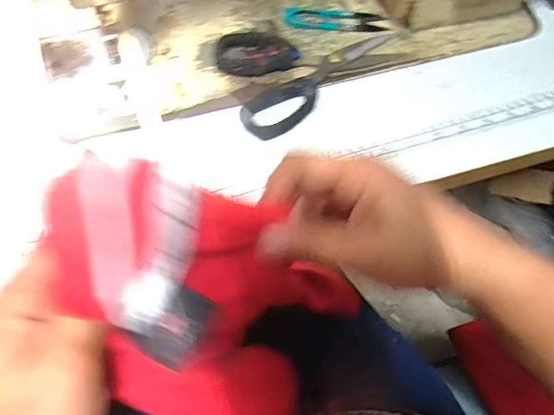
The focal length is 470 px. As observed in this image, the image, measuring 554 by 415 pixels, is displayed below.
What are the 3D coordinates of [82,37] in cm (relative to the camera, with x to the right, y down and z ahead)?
(-18.0, -15.8, 43.8)

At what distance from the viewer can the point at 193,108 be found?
16.33 inches

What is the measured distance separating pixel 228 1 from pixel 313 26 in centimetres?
8.7

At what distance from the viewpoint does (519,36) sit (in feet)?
1.519

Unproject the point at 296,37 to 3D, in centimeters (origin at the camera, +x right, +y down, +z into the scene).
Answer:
(1.8, -16.3, 45.0)

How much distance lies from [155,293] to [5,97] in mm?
294

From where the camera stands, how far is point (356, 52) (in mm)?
442

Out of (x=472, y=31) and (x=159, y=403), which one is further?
(x=472, y=31)

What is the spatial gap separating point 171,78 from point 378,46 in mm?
196

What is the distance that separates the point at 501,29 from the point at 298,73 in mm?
212

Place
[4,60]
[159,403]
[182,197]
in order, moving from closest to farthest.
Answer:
[182,197]
[159,403]
[4,60]

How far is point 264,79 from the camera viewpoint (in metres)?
0.429

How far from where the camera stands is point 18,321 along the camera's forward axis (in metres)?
0.189

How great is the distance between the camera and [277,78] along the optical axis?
0.430 meters

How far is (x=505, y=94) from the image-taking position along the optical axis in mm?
541

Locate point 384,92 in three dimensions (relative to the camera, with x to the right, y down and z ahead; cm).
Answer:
(14.9, -15.9, 64.7)

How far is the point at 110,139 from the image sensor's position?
394mm

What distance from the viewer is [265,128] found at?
0.394 metres

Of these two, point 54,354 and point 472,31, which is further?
point 472,31

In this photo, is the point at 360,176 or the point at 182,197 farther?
the point at 360,176

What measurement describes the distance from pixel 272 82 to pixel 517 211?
0.792m

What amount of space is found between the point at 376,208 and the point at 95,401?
0.512ft

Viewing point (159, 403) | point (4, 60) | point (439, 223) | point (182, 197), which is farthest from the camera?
point (4, 60)
